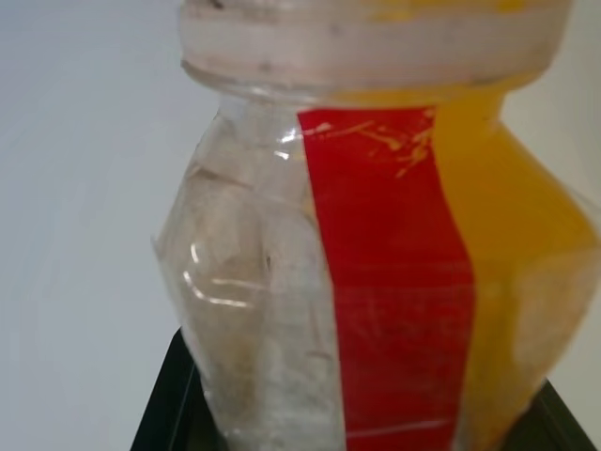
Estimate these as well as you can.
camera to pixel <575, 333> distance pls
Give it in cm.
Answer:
~23.6cm
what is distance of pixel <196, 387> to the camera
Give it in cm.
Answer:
~6.6cm
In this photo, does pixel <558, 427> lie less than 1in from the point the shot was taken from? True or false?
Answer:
false
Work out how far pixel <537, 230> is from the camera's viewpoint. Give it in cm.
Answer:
~20.2cm
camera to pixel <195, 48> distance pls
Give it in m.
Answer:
~0.230m
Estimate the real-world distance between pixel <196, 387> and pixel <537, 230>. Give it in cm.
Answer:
~20.2cm
